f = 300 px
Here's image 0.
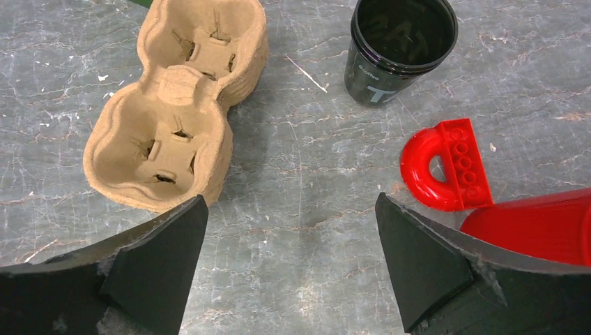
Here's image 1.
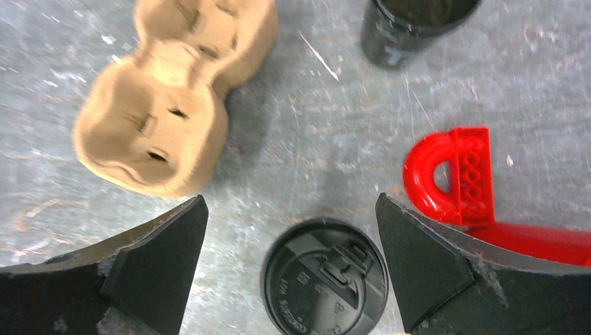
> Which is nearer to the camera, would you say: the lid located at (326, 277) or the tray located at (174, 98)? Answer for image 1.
the lid
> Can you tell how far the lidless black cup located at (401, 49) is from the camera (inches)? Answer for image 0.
12.1 inches
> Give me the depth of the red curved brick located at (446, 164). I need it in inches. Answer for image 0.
12.7 inches
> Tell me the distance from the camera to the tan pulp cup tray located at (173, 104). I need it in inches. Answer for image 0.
10.0 inches
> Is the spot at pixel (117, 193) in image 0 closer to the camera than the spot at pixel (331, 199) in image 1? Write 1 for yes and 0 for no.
1
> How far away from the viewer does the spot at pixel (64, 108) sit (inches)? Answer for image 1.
12.7 inches
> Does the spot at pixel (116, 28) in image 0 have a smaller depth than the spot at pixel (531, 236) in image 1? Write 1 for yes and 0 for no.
0
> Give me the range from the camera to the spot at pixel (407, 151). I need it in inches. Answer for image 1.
12.5 inches
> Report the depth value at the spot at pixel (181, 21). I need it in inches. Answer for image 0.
11.4 inches
